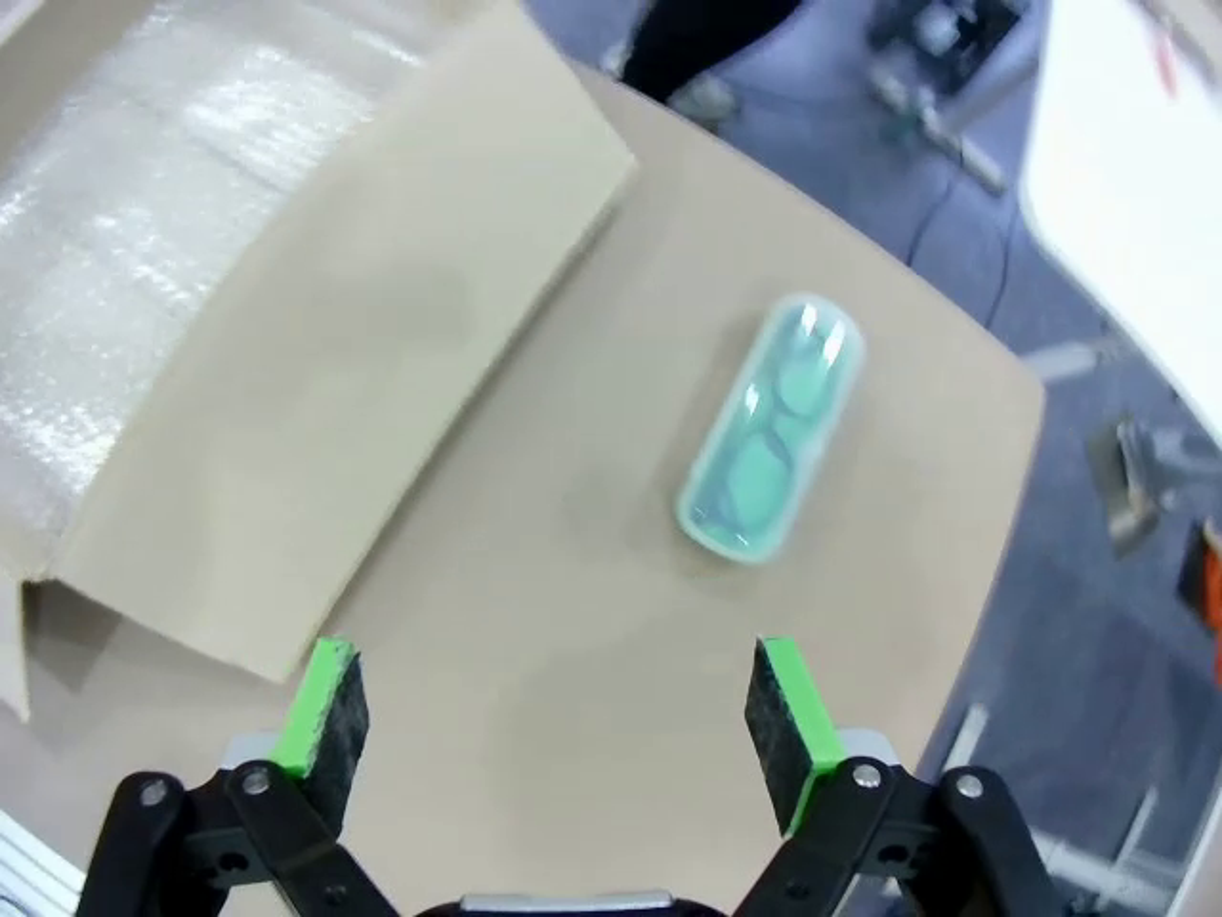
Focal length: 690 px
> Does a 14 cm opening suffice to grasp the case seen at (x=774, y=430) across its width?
Yes.
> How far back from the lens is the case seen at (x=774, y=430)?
That's 0.376 m.
